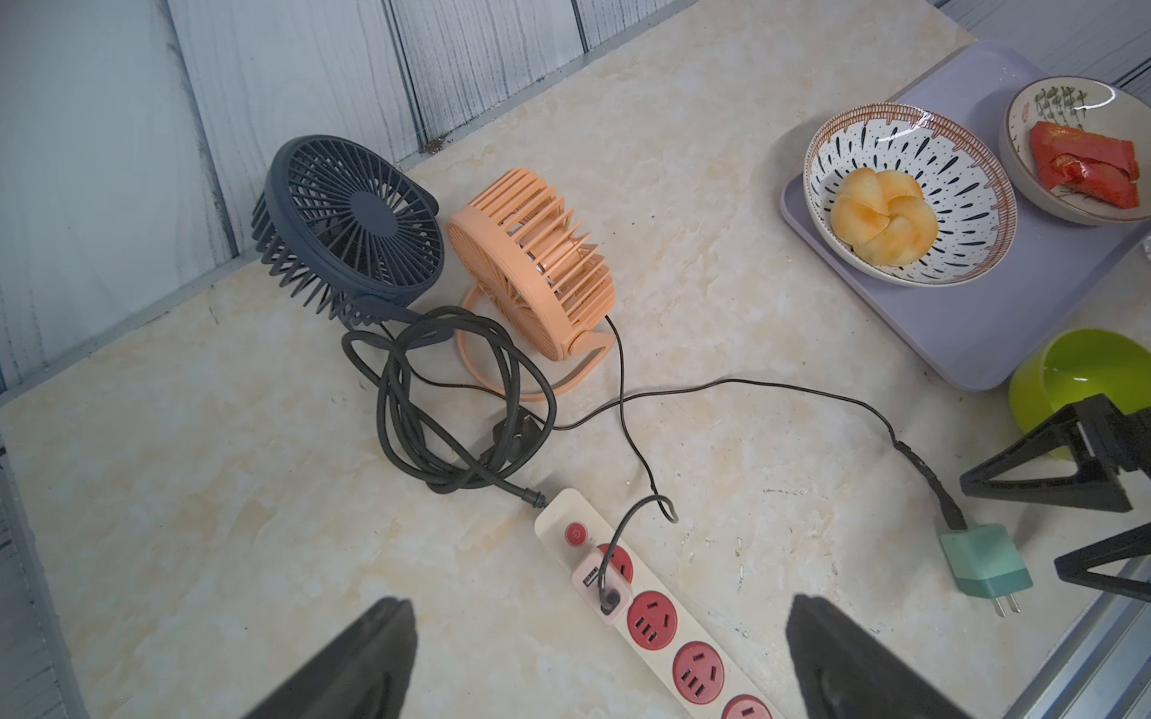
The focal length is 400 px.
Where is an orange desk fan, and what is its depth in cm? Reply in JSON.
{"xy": [545, 278], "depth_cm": 26.1}
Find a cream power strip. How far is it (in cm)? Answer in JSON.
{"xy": [665, 635], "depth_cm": 29.1}
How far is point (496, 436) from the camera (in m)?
0.336
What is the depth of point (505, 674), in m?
0.308
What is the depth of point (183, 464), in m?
0.350
